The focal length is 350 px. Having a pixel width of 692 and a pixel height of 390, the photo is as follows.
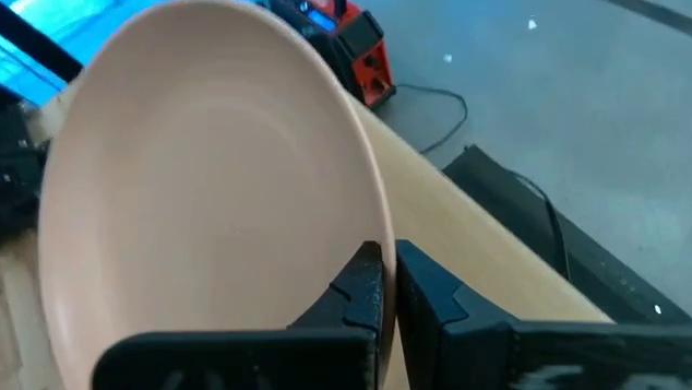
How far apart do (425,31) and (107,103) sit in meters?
1.60

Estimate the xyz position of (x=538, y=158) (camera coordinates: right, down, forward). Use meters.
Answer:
(0.655, -0.122, 1.186)

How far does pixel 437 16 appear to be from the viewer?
156.0cm

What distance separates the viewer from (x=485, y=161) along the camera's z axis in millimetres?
722

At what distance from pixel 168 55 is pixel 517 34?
1.58 meters

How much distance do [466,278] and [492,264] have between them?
0.01 metres

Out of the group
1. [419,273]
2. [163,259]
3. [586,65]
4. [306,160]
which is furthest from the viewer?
[586,65]

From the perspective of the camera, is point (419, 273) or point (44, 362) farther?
point (44, 362)

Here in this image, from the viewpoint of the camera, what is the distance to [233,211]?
0.558ft

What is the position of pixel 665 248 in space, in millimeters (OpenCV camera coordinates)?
(917, 154, 987)

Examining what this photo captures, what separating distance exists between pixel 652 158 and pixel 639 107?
0.641 feet

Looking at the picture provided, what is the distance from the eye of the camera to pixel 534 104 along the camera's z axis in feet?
4.17

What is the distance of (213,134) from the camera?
17.1 cm

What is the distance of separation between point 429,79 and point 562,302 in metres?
1.42

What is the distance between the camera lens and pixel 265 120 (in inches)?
6.06

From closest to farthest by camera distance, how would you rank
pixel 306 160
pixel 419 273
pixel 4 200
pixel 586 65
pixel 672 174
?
pixel 419 273 < pixel 306 160 < pixel 4 200 < pixel 672 174 < pixel 586 65

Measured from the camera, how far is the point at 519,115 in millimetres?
1268

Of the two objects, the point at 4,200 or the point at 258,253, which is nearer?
the point at 258,253

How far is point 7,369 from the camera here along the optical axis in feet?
1.25

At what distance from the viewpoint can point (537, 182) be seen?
1156 millimetres

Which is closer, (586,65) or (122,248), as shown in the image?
(122,248)

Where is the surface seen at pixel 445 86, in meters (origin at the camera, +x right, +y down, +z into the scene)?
(0.398, -0.429, 1.400)

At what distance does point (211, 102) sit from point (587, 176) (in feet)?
4.19
